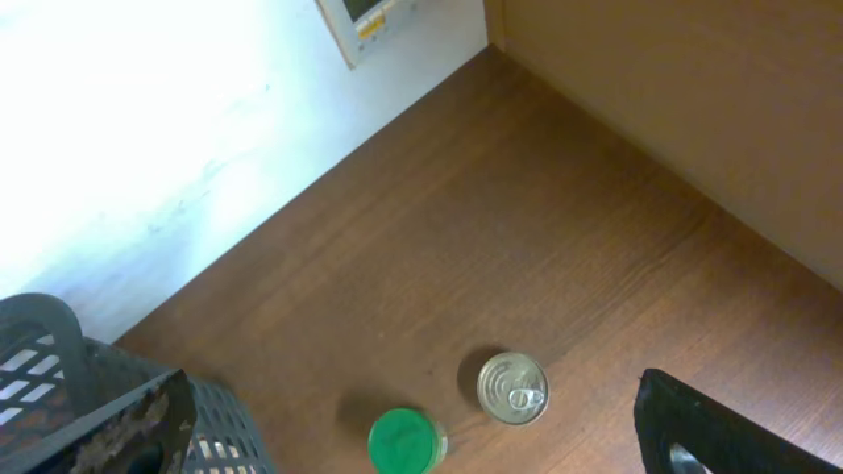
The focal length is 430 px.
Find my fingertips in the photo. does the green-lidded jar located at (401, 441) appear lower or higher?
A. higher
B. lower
B
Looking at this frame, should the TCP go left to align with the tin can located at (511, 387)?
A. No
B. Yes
A
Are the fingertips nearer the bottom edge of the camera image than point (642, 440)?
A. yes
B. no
B
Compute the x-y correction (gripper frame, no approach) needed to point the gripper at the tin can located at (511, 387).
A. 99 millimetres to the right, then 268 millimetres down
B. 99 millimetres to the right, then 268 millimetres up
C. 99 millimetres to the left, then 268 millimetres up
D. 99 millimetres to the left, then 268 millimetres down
A
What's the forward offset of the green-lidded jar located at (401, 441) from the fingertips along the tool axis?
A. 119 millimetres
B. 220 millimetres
B
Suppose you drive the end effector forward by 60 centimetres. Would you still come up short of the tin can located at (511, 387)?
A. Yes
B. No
B
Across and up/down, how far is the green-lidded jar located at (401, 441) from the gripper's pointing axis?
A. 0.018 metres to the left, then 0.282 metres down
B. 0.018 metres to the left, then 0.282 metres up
A
